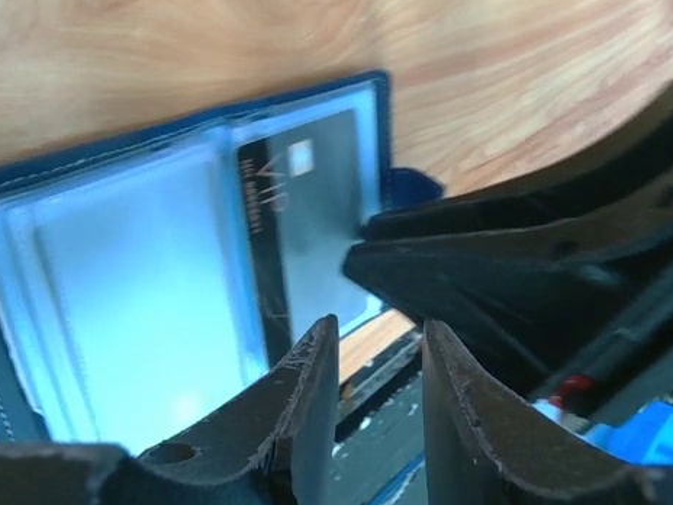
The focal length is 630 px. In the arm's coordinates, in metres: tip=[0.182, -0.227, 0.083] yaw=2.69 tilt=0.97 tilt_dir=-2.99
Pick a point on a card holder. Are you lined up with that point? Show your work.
Card holder: pixel (132, 257)
Going straight down, the gripper lands at: (205, 256)
Error right in the image ≈ -0.023 m
Error up in the image ≈ 0.007 m
Image right, in the arm's axes = (cos(yaw), sin(yaw)) = (cos(2.69), sin(2.69)) = (-0.900, 0.436)
Image up, in the arm's axes = (-sin(yaw), cos(yaw)) = (-0.436, -0.900)
Move = error right * image right + error up * image up = -0.023 * (-0.900, 0.436) + 0.007 * (-0.436, -0.900) = (0.018, -0.016) m
Goal = tip + move = (0.182, -0.227) + (0.018, -0.016) = (0.200, -0.243) m
Distance to move = sqrt(0.018^2 + (-0.016)^2) = 0.024 m
Lined up (within 0.02 m)? 0.024 >= 0.02, so no
